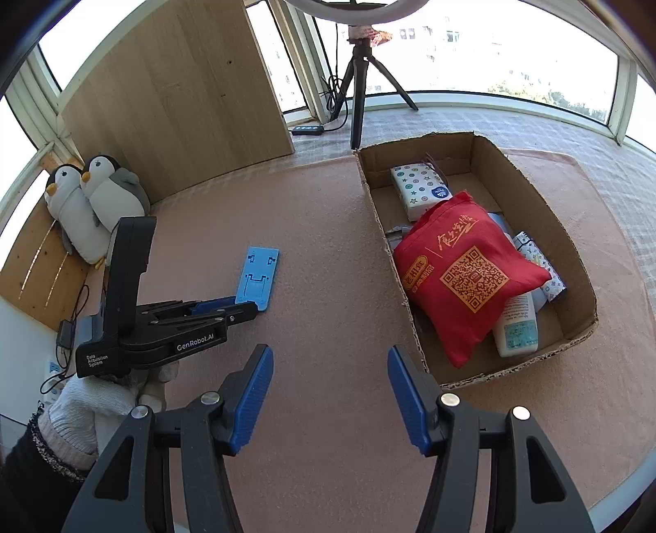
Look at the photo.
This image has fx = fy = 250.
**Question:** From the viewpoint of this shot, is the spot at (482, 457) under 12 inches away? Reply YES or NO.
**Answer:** YES.

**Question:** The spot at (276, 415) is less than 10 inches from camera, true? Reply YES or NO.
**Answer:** YES.

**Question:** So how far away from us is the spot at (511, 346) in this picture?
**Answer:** Looks like 6.0 inches.

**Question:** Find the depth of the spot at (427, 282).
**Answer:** That's 6.9 inches.

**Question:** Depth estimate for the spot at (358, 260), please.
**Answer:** I'd say 10.4 inches.

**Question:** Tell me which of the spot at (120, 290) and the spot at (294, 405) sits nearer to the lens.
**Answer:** Looks like the spot at (120, 290).

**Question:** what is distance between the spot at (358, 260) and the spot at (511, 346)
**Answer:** That's roughly 6.8 inches.

